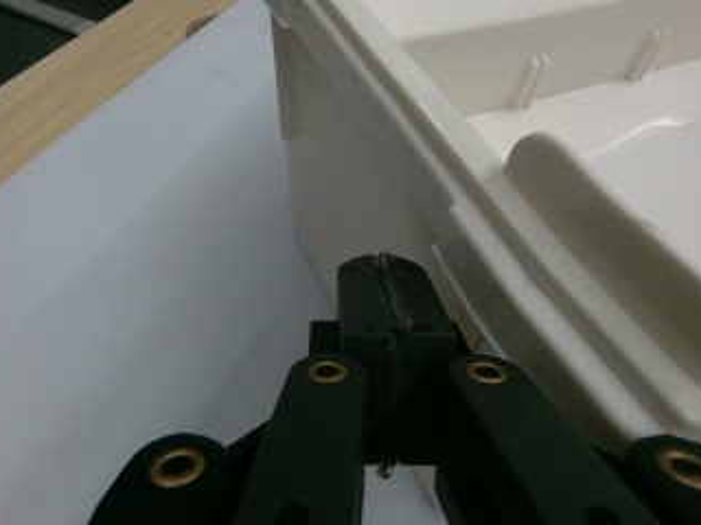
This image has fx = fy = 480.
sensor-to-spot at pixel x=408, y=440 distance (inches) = 3
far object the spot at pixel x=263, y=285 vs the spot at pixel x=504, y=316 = spot at pixel x=263, y=285
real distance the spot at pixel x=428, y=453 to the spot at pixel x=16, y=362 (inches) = 7
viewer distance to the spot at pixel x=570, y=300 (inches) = 3
